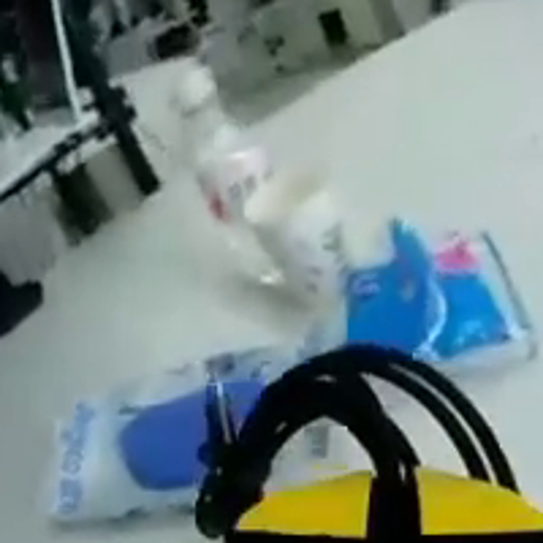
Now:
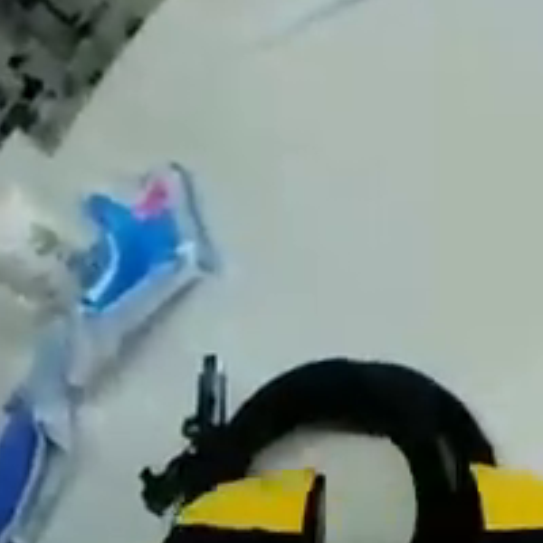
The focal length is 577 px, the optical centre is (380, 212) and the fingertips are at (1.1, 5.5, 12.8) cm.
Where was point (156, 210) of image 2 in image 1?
[458, 269]
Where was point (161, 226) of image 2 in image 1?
[472, 292]
